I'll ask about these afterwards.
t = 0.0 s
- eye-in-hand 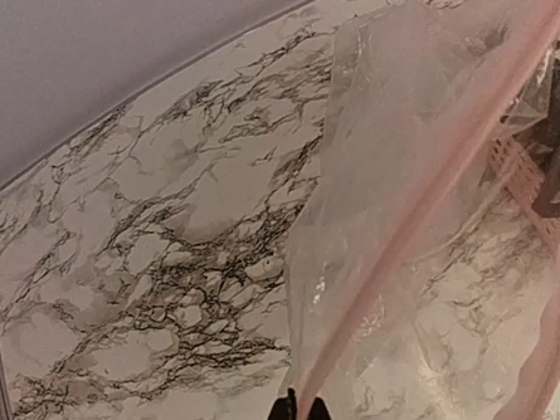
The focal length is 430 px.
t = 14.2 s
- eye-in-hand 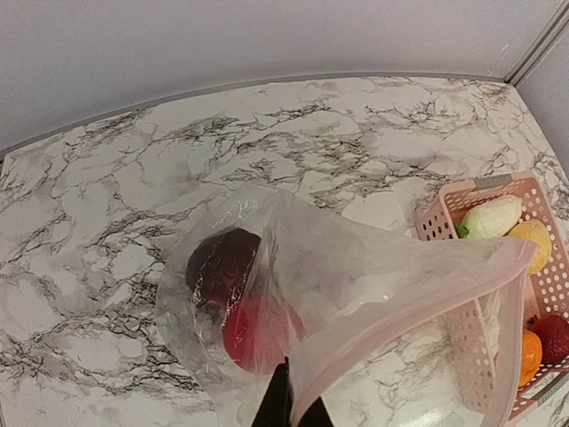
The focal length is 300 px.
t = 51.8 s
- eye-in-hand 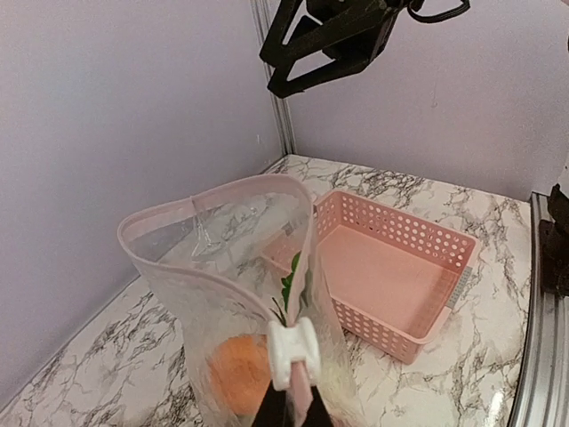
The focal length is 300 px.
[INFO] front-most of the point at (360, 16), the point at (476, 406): the point at (360, 16)
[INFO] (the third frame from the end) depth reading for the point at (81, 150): 57.1 cm
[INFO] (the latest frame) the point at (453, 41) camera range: 49.8 cm
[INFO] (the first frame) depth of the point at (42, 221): 53.6 cm
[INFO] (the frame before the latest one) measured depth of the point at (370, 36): 42.4 cm
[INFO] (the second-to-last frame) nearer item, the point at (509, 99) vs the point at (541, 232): the point at (541, 232)
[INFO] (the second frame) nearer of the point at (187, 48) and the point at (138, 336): the point at (138, 336)
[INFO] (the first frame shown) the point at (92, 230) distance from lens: 50.3 cm
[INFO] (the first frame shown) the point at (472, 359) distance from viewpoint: 33.8 cm
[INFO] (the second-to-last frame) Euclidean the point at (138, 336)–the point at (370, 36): 55.2 cm
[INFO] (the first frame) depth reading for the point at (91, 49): 51.9 cm
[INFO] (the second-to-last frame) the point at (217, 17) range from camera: 33.9 cm
